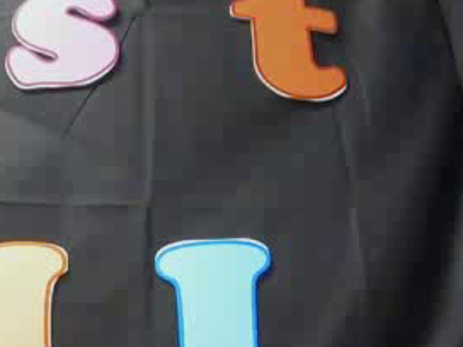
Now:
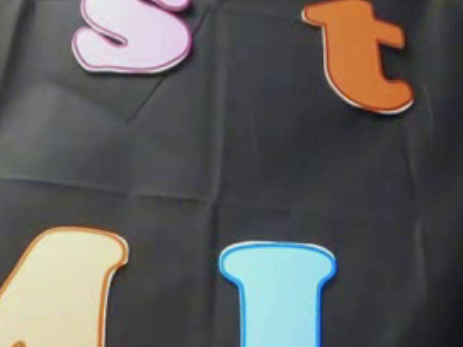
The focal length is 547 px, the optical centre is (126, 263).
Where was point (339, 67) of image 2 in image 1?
[269, 59]
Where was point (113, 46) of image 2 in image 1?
[44, 62]
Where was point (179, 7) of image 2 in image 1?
[106, 16]
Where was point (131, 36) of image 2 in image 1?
[61, 50]
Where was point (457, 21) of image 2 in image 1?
out of view
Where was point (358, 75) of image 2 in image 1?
[289, 66]
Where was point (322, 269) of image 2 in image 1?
[257, 262]
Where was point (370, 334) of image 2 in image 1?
[307, 322]
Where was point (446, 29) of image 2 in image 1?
[382, 9]
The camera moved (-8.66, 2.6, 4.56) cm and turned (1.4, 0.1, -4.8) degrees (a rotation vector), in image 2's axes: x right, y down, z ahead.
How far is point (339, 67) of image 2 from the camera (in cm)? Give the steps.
Same point in image 1: (269, 59)
Lens distortion: too large to triangulate
Estimated depth ≈ 83.1 cm
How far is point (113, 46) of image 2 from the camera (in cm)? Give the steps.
Same point in image 1: (44, 62)
Lens distortion: too large to triangulate
Estimated depth ≈ 81.8 cm
